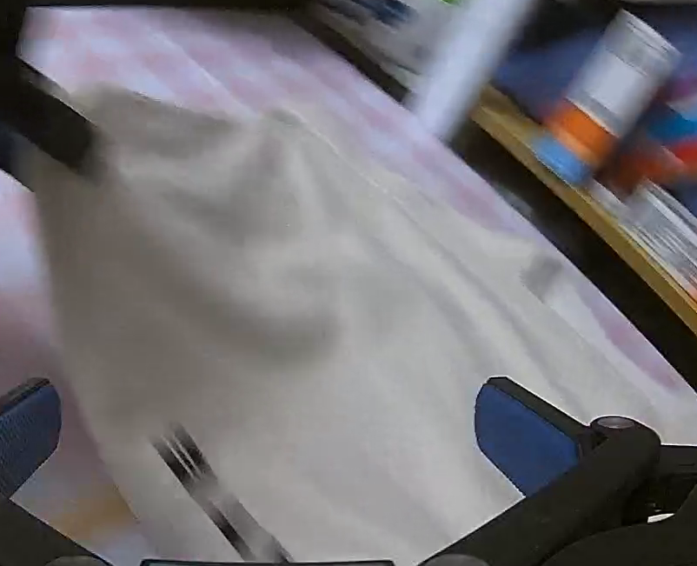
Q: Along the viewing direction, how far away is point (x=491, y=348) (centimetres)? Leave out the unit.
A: 32.0
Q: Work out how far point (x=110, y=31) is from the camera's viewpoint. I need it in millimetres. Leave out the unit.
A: 348
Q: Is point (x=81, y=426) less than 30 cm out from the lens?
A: yep
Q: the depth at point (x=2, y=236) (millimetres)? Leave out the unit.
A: 222
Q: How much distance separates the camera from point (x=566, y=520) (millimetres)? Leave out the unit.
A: 69
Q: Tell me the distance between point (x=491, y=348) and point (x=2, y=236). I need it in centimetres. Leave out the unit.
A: 23.0
